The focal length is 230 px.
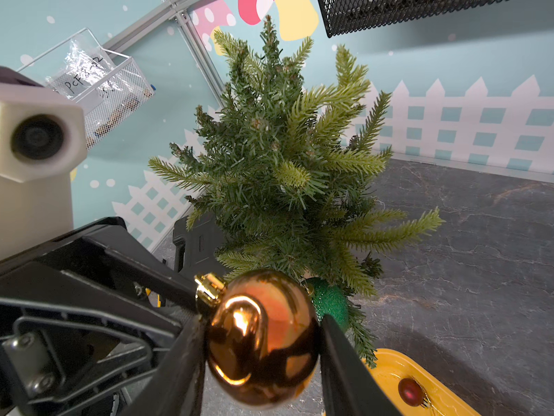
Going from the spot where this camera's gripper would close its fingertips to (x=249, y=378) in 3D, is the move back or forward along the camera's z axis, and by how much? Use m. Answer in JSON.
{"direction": "back", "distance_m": 0.024}

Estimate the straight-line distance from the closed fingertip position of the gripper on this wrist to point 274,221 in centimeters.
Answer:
16.6

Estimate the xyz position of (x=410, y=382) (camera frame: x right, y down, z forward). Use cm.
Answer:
(17.7, 21.6, 32.5)

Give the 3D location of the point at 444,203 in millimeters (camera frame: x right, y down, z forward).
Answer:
(325, -9, 473)

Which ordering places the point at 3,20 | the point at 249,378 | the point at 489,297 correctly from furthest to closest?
the point at 3,20, the point at 489,297, the point at 249,378

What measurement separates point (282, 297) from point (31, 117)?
0.121 meters

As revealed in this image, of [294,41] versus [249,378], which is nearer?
[249,378]

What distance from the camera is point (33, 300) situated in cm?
9.1

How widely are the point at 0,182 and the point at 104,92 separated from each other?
473 mm

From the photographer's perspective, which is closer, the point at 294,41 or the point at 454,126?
the point at 454,126

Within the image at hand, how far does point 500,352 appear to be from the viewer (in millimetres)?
331

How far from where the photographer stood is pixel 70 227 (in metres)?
0.135

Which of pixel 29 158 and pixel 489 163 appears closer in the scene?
pixel 29 158

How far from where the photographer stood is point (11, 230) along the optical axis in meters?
0.105

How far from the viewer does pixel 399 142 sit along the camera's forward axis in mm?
581

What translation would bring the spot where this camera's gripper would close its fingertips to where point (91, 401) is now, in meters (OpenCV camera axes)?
(-0.085, 0.035, 0.009)

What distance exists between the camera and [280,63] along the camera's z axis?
0.664ft

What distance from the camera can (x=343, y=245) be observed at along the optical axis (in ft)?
0.819

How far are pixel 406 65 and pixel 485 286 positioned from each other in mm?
381

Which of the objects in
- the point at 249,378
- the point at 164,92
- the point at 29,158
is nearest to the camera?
the point at 249,378

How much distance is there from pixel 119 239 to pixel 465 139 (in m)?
0.617

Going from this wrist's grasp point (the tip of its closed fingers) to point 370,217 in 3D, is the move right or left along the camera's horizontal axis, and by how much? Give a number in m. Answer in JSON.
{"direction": "right", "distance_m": 0.096}

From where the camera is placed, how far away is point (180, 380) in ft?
0.182

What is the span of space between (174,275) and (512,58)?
544 millimetres

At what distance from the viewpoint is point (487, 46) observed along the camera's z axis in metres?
0.376

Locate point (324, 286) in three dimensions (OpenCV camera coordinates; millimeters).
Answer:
(44, 69, 225)

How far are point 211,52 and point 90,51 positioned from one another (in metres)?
0.336
